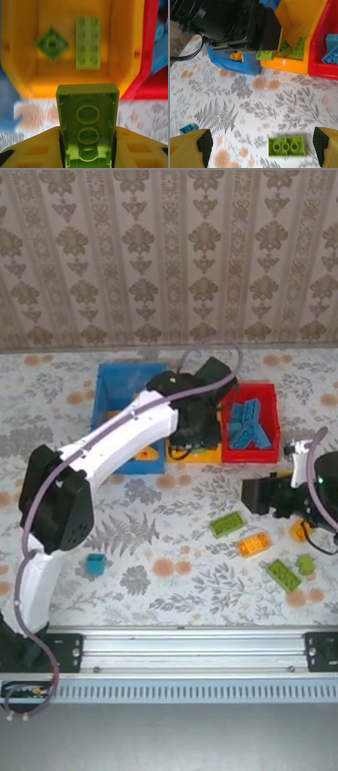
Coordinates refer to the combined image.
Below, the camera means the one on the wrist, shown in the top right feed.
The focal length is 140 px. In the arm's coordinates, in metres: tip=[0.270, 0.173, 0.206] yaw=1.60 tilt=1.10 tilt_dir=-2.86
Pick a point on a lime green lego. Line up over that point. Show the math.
Lime green lego: at (287, 146)
Where the gripper would land: (313, 159)
Error right in the picture ≈ -0.036 m
Error up in the picture ≈ 0.021 m
Picture right, in the arm's axes = (cos(yaw), sin(yaw)) = (cos(1.60), sin(1.60)) = (-0.029, 1.000)
Picture up, in the arm's axes = (-sin(yaw), cos(yaw)) = (-1.000, -0.029)
Move = error right × picture right + error up × picture up = -0.036 × (-0.029, 1.000) + 0.021 × (-1.000, -0.029) = (-0.020, -0.037) m
Goal = tip + move = (0.270, 0.173) + (-0.020, -0.037) = (0.250, 0.136) m
Distance to move = √((-0.020)² + (-0.037)²) = 0.042 m
Lined up to begin with (within 0.02 m)? 0.042 ≥ 0.02, so no
